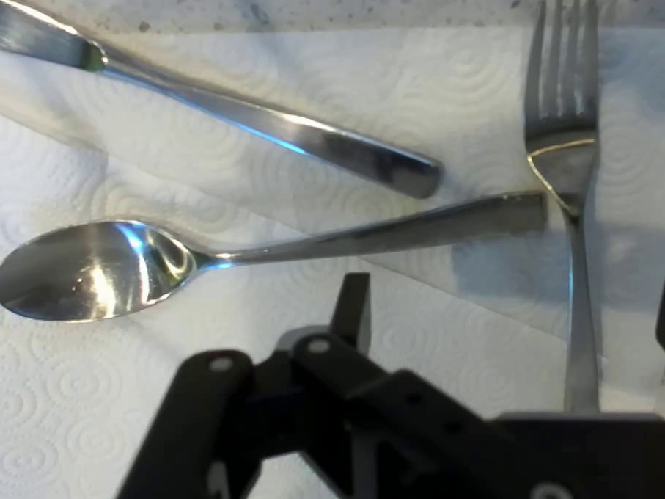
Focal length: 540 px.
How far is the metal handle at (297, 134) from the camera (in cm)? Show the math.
Physical span ~ 12.1 cm
Opposite edges: (105, 68), (438, 183)
Span in the image = sqrt((438 - 105)**2 + (183 - 68)**2) = 352 px
Depth = focal length * physical span / span in the image = 540 * 12.1 / 352 = 18.6 cm
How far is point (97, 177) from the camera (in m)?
0.198
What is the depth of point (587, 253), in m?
0.214
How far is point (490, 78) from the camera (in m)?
0.186
